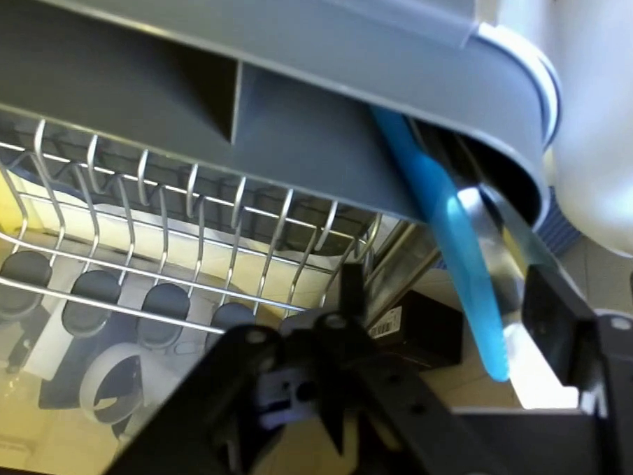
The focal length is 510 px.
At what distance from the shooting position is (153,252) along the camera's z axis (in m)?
0.483

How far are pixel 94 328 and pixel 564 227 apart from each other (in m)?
0.408

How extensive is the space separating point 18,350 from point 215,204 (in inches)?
12.28

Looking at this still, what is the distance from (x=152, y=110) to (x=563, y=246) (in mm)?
391

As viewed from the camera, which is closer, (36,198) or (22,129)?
(22,129)

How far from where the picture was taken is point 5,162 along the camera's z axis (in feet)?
1.326

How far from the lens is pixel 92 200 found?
0.437 m

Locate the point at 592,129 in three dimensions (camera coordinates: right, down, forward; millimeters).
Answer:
(106, -42, 191)

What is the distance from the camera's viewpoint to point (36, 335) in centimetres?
56.8

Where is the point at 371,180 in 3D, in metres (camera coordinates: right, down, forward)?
(0.019, -0.019, 0.175)

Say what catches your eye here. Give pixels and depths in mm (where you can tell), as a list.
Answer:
- blue knife (457,251): 161 mm
- shiny metal utensil (491,244): 159 mm
- wire dish rack (128,225)
- grey utensil holder (317,138): 178 mm

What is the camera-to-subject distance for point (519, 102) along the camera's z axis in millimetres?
145

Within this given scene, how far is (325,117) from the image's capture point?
7.15 inches

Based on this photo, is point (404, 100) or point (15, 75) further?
point (15, 75)

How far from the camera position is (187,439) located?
8.8 cm

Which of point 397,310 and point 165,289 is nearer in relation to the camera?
point 165,289

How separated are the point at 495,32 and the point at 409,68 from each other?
0.107ft

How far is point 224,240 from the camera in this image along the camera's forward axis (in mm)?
465
